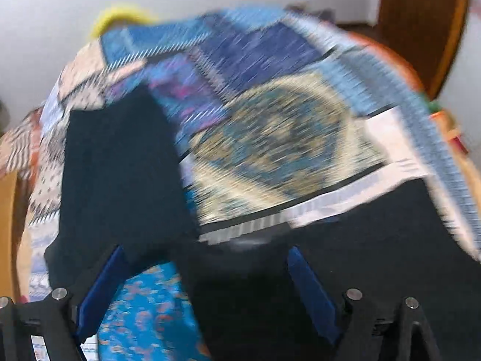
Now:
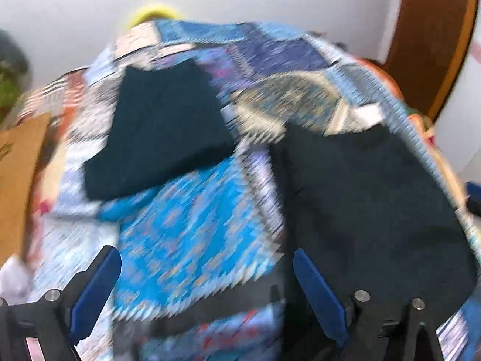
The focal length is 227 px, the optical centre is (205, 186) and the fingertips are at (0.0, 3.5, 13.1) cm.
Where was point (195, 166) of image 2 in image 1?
[155, 260]
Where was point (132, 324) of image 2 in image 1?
out of view
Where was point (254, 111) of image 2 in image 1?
[221, 175]
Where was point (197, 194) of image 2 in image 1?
[162, 296]
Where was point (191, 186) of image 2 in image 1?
[156, 285]
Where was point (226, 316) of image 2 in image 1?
out of view
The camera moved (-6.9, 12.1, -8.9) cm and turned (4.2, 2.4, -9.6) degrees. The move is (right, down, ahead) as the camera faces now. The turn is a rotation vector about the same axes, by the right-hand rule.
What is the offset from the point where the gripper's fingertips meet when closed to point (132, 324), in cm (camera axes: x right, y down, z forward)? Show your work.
Same point in image 1: out of view, so can't triangulate
Estimated depth ≈ 22.6 cm
Right of the camera ≈ -8.8 cm
Down from the camera ≈ 16.6 cm
Offset = (right, down, depth) - fingertips = (-8.8, 16.6, 22.6) - (0.0, 3.5, 13.1) = (-8.8, 13.1, 9.5) cm
Would closing now pinch that exact spot? no
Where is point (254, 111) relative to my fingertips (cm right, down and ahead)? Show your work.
Same point in image 1: (221, 175)
Lens distortion: small
Without the rotation = (221, 175) rotated by (-4.2, -2.4, 9.6) degrees = (212, 194)
Disparity in y = 194 - 111 = 83 px
Pixels from centre = 194 - 186 = 8 px
Depth = (focal length · move down - pixels from centre · move ahead) / disparity = (227 · 12.1 - 8 · (-8.9)) / 83 = (2746.7 - (-71.2)) / 83 = 2817.9 / 83 = 34.0 cm
Right of the camera ≈ 7.8 cm
Down from the camera ≈ -11.8 cm
Offset = (right, down, depth) - fingertips = (7.8, -11.8, 34.0) - (0.0, 3.5, 13.1) = (7.8, -15.3, 20.9) cm
Would closing now pinch that exact spot? no
